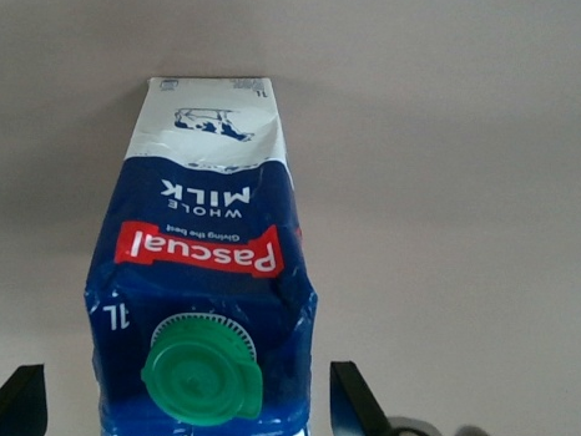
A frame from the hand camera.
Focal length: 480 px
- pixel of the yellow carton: Yellow carton not found
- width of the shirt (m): Can't see any shirt
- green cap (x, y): (201, 370)
